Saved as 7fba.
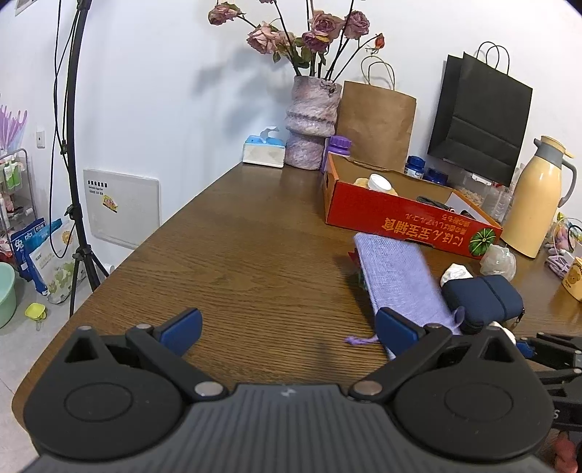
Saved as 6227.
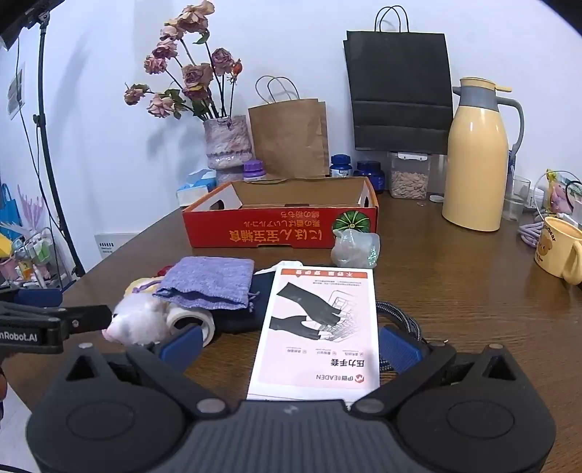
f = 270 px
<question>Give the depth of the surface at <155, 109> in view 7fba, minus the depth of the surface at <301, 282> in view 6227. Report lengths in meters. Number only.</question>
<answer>0.498</answer>
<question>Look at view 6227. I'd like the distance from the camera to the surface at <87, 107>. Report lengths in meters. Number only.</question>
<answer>0.789</answer>
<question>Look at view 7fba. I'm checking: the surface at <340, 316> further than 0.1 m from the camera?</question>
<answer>yes</answer>
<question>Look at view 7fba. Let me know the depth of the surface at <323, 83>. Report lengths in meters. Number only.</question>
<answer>0.555</answer>
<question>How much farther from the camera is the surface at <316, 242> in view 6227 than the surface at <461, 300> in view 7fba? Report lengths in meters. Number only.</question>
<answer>0.184</answer>
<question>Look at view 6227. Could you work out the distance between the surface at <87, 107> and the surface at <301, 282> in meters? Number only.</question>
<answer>1.281</answer>
